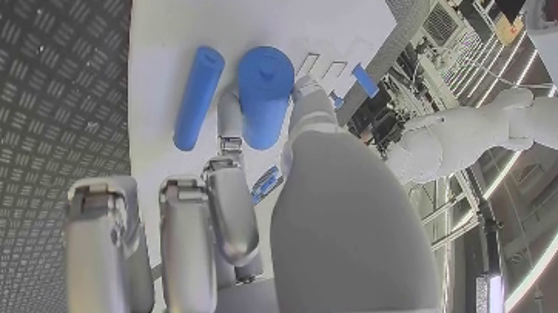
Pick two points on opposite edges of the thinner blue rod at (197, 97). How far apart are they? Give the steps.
Real span ≈ 5.0 cm
Edges: (182, 150), (212, 49)
Apparent span = √((212 - 182)² + (150 - 49)²) = 105 px
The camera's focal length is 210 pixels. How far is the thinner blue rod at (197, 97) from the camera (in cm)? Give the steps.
Distance = focal length × real span / apparent span = 210 × 5.0 / 105 = 10.0 cm
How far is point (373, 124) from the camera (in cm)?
175.4
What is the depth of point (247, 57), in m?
0.12
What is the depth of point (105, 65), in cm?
6.7
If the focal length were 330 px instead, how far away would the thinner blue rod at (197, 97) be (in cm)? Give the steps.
Distance = focal length × real span / apparent span = 330 × 5.0 / 105 = 15.7 cm
